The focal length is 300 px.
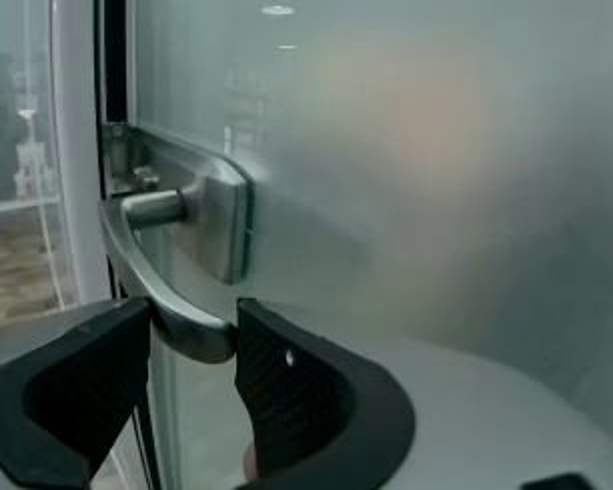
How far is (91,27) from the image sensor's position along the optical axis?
153 mm

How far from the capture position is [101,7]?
6.01 inches

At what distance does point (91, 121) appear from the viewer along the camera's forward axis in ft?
0.622

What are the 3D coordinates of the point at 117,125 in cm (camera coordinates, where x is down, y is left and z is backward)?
(-9.8, 15.7, -20.7)

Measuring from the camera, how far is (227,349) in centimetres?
11.0

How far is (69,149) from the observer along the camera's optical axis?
7.50 inches

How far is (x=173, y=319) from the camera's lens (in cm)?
10.4

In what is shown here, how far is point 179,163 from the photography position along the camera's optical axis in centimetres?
16.0

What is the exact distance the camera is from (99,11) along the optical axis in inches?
6.02

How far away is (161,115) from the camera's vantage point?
190mm

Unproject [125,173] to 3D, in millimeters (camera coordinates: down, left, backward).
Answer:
(-57, 152, -222)
